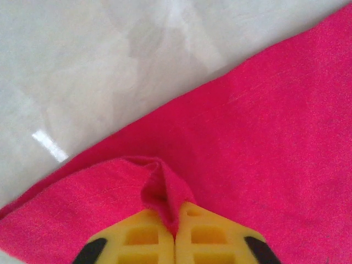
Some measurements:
In the wrist camera's image, what's the vertical gap between the red t-shirt at column 258, row 143 and the gripper's pointing direction in cm? Reply in plain English. Answer: Moving 1.3 cm up aligns it.
left shift needed to align gripper with the red t-shirt at column 258, row 143? True or false? Answer: False.
How far forward is the red t-shirt at column 258, row 143, measured from the fingertips along where the gripper points in cm? Reply in plain English. Answer: Something like 3.9 cm.
